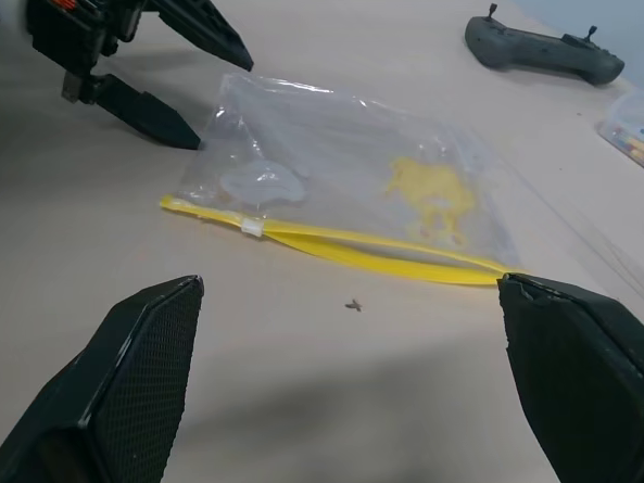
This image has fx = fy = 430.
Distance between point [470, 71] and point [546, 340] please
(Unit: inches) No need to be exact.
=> roughly 19 in
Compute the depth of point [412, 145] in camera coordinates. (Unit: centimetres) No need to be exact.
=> roughly 34 cm
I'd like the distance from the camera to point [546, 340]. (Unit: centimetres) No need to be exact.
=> roughly 8 cm
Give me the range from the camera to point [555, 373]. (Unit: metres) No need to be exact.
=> roughly 0.07 m
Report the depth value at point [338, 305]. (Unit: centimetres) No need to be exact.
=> roughly 22 cm
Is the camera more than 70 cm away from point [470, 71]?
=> no
